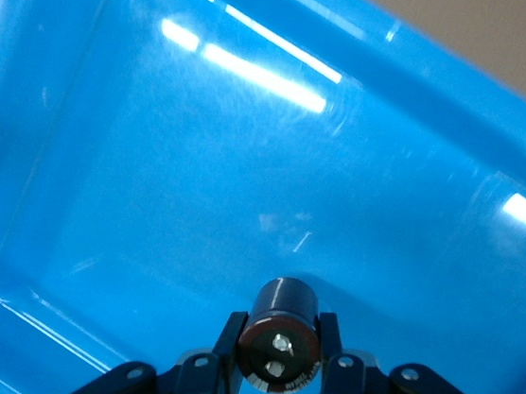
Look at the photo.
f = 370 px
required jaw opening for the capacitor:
29mm
